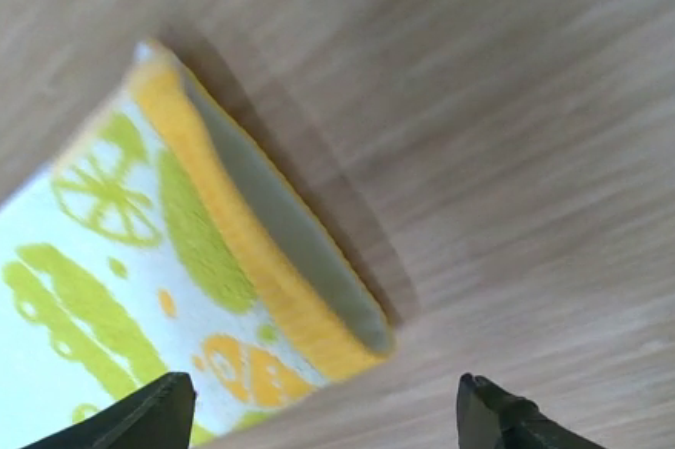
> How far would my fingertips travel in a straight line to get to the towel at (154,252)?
9.1 cm
